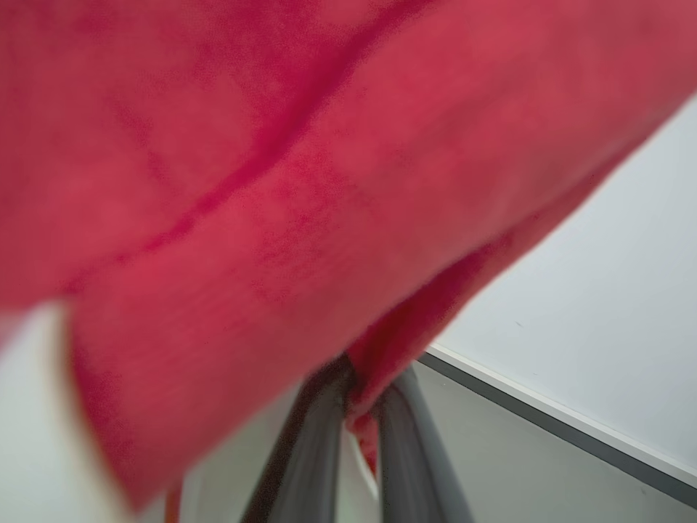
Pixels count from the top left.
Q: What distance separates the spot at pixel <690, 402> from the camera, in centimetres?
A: 46.7 cm
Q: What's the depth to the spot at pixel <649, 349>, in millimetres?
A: 486 mm
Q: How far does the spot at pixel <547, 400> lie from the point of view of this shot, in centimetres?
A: 62.4 cm
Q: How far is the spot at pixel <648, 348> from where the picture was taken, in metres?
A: 0.487 m
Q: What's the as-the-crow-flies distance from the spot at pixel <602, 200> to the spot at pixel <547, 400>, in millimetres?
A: 376 mm
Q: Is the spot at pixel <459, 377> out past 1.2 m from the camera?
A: no
